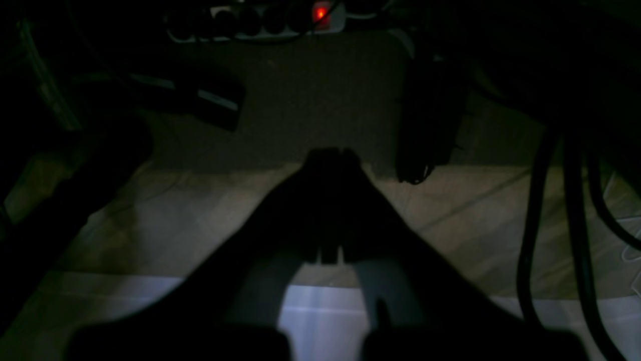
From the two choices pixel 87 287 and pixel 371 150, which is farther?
pixel 87 287

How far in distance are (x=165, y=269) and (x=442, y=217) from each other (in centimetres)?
112.5

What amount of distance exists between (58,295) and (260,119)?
1.230 metres

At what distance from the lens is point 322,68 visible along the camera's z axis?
61.2cm

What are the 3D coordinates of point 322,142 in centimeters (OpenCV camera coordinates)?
(-1.0, -10.9, 72.4)

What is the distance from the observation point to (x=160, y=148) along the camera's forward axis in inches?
31.05

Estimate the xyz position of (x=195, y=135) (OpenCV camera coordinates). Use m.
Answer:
(-0.361, -0.133, 0.752)

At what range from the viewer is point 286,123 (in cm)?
70.2

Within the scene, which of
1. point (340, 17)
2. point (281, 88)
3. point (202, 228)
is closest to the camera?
point (340, 17)

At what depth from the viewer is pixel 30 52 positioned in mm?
518

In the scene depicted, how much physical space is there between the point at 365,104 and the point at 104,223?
41.23 inches

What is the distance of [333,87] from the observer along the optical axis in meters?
0.635

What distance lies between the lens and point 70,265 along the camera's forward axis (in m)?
1.217

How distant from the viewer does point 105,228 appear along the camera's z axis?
1.027 m

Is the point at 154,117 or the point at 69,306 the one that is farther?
the point at 69,306

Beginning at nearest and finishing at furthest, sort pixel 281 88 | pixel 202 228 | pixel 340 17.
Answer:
1. pixel 340 17
2. pixel 281 88
3. pixel 202 228

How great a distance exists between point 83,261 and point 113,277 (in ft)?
0.498

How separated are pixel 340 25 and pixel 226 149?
48.0 centimetres

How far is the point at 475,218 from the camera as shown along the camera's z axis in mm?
838

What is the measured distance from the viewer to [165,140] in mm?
771

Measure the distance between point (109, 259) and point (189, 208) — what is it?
22.34 inches

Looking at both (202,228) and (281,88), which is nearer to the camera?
(281,88)

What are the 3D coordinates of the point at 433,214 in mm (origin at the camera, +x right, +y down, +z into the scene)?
(333, 97, 839)
